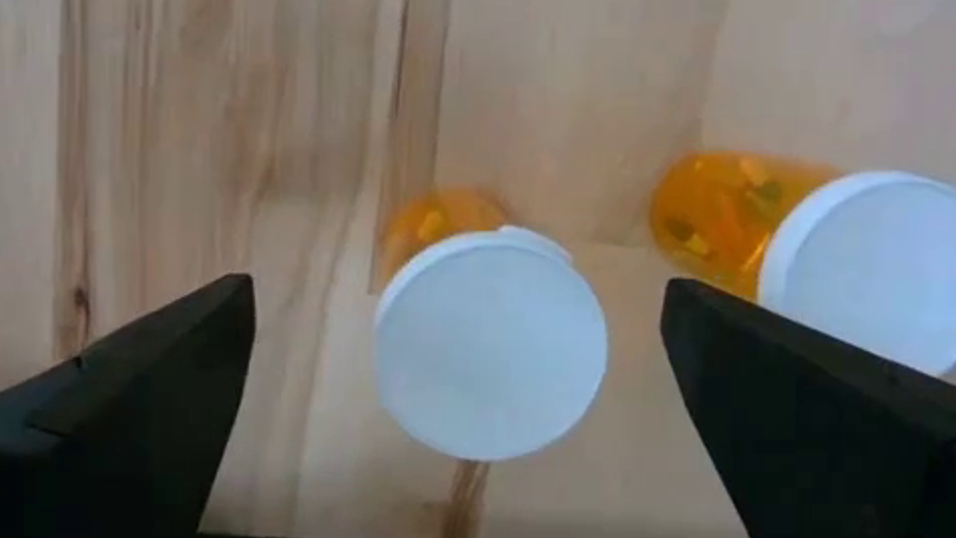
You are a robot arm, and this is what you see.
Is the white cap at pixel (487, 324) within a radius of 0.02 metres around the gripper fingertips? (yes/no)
Yes.

